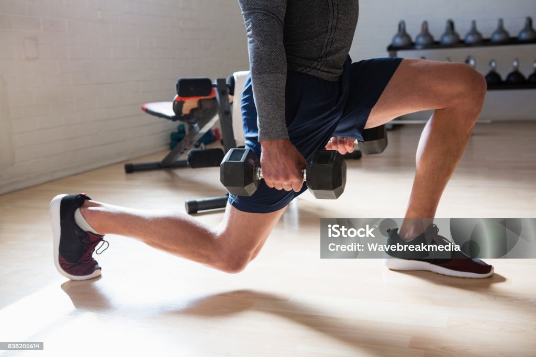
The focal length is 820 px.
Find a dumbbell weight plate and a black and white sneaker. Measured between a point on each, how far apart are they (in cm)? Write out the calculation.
Dumbbell weight plate: pixel (326, 175), depth ≈ 190.6 cm
Black and white sneaker: pixel (434, 258), depth ≈ 241.8 cm
Difference across the image ≈ 43.2 cm
Depth difference = 241.8 - 190.6 = 51.2 cm
Distance = sqrt(difference across the image^2 + depth difference^2) = sqrt(43.2^2 + 51.2^2) = 67.0 cm
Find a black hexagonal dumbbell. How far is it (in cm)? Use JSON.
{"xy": [314, 175], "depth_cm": 191.8}
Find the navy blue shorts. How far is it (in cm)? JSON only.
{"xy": [315, 118], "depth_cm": 210.6}
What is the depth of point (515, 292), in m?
2.28
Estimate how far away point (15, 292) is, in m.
2.44
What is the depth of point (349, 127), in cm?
223.9
